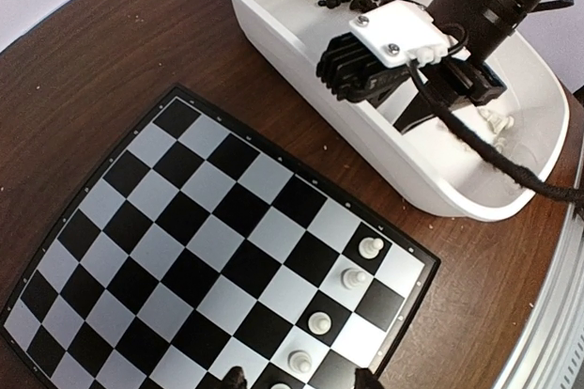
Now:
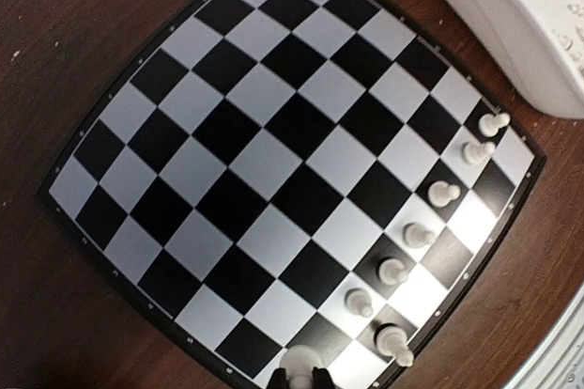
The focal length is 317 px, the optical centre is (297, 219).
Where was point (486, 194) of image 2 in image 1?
[372, 313]
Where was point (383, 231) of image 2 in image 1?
[269, 361]
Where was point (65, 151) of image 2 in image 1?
[13, 294]
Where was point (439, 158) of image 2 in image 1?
[318, 289]
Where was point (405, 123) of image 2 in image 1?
[282, 263]
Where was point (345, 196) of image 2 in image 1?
[232, 335]
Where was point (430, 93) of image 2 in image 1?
[306, 230]
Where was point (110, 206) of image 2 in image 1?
[51, 343]
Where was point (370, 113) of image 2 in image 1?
[249, 259]
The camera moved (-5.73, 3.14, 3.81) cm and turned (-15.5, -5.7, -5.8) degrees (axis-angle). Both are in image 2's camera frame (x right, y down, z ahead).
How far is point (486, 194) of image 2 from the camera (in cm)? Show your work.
Match in image 1: (372, 313)
Lens distortion: too large to triangulate
Depth by eye ≈ 19.3 cm
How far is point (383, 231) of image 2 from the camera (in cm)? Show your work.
Match in image 1: (269, 361)
Lens distortion: too large to triangulate
Depth by eye ≈ 18.8 cm
